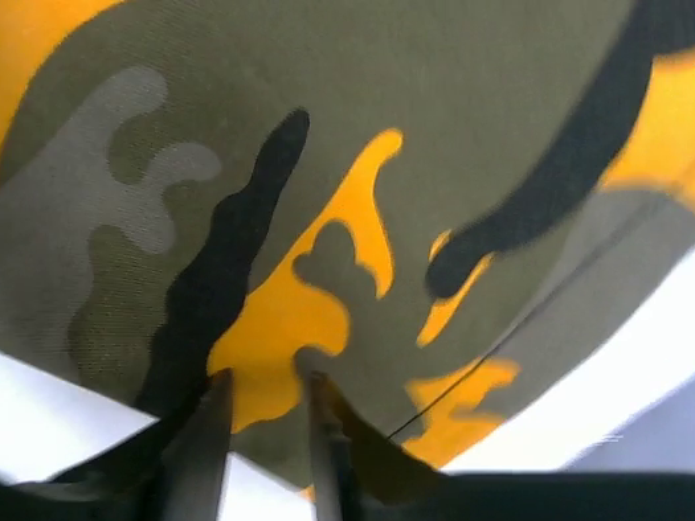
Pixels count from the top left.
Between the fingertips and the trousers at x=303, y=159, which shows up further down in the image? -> the fingertips
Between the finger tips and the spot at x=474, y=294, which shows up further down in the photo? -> the finger tips
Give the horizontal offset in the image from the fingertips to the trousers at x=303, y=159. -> right: 0.9 cm
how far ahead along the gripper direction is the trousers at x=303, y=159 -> roughly 2.6 cm
